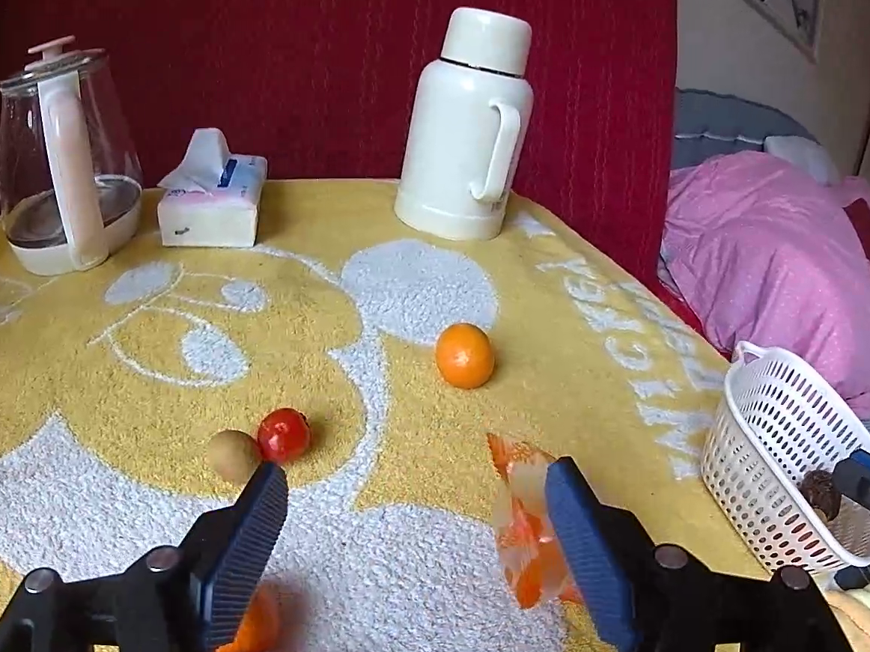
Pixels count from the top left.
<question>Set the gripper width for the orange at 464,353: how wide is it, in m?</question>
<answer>approximately 0.038 meters</answer>
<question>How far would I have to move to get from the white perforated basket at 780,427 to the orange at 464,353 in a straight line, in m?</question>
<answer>approximately 0.282 meters</answer>
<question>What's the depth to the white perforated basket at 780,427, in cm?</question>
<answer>approximately 29.3 centimeters</answer>
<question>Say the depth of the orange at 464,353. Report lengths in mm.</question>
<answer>approximately 292 millimeters</answer>
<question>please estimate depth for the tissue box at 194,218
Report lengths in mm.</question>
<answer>approximately 371 millimeters</answer>
